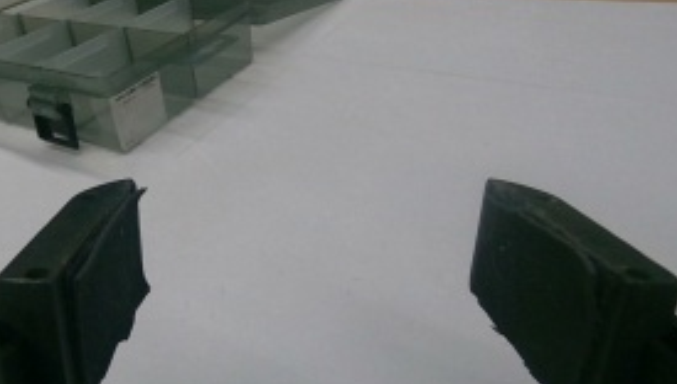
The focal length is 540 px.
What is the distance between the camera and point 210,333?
169 mm

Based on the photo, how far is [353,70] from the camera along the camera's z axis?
0.333 m

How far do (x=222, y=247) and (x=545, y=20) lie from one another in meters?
0.295

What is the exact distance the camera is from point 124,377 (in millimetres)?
155

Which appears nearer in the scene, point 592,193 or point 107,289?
point 107,289

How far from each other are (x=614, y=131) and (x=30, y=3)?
0.379m

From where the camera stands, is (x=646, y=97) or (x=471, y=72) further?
(x=471, y=72)

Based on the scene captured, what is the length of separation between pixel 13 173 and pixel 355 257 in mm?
177

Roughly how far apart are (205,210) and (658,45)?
289mm

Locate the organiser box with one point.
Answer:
[75, 43]

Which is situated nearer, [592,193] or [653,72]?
[592,193]

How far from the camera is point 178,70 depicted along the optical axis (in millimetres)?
275

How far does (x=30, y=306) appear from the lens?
6.2 centimetres

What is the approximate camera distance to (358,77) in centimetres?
32.5

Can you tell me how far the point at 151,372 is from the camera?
15.6cm

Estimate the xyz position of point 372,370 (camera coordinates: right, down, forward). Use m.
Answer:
(0.010, 0.053, 0.159)

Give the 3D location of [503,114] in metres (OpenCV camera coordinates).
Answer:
(0.081, -0.039, 0.283)

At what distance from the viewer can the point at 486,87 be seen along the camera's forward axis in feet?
1.014
